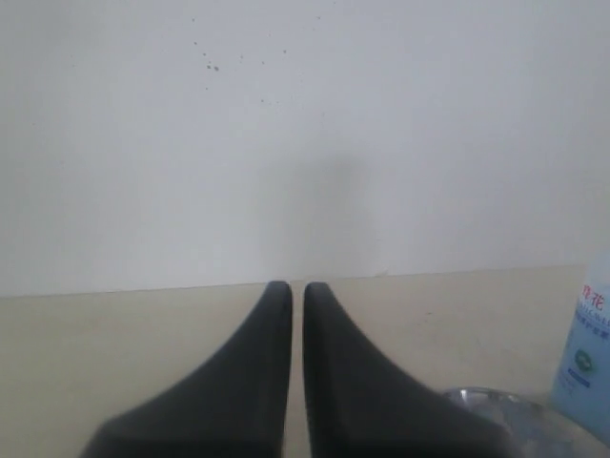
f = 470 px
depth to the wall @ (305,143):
0.667 m.
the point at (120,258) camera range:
0.666 m.
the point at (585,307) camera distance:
0.467 m.
